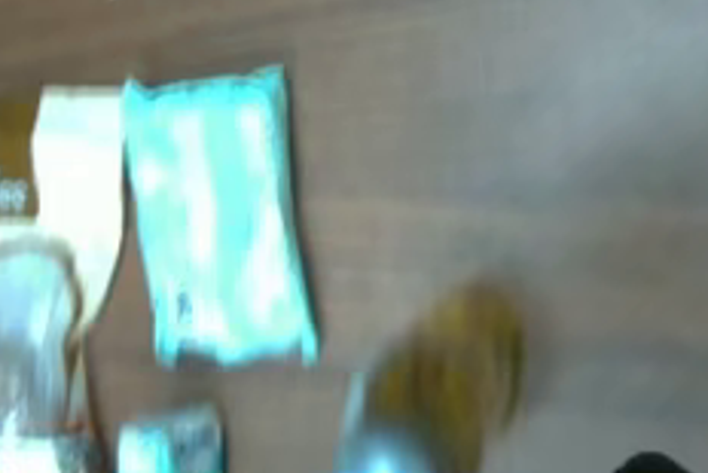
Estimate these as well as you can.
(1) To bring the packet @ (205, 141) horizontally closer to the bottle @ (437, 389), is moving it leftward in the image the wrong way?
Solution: yes
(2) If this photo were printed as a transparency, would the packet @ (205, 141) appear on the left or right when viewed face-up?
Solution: left
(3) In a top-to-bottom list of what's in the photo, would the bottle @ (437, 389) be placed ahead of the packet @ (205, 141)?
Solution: no
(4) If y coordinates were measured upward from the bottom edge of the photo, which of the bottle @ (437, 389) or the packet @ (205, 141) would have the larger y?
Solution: the packet
